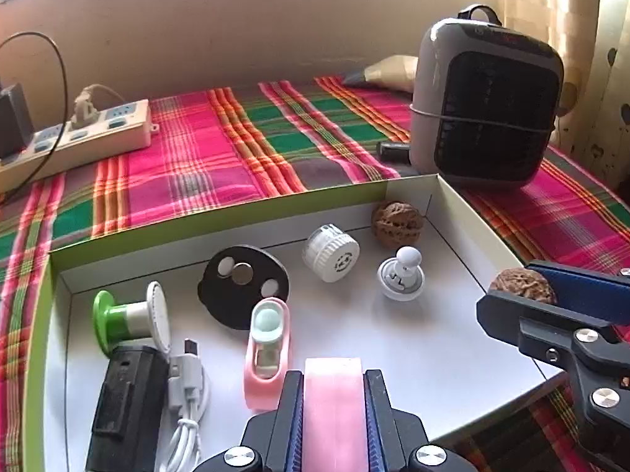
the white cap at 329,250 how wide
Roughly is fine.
3 centimeters.
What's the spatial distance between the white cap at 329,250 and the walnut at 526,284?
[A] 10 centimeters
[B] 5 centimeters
A
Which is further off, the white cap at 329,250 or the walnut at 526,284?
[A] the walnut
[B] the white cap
B
